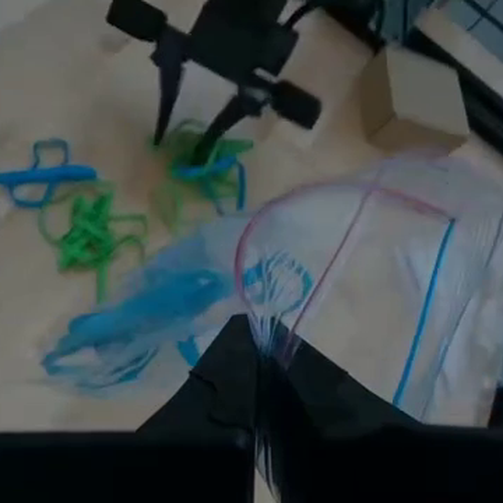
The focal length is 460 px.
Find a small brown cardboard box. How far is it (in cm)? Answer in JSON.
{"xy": [412, 98], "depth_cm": 50.5}
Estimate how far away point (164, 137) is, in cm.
43.7
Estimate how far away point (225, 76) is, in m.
0.37
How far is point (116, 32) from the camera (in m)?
0.47
